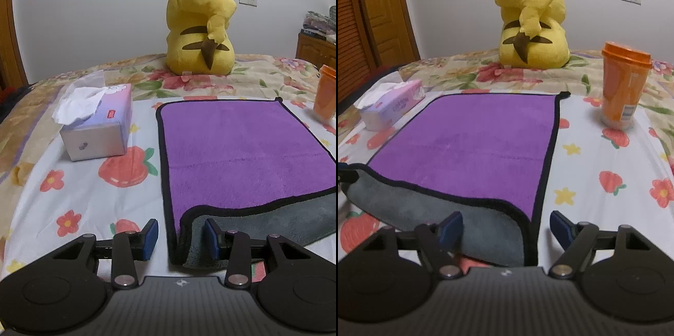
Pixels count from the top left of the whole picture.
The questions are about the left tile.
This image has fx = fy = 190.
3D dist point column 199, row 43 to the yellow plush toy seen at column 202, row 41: 1.0 cm.
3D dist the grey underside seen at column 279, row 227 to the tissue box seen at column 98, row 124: 24.2 cm.
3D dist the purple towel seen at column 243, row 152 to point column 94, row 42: 155.1 cm.
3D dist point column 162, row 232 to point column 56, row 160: 20.6 cm.
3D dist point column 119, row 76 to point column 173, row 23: 27.4 cm.
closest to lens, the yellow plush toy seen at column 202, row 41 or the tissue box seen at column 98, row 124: The tissue box.
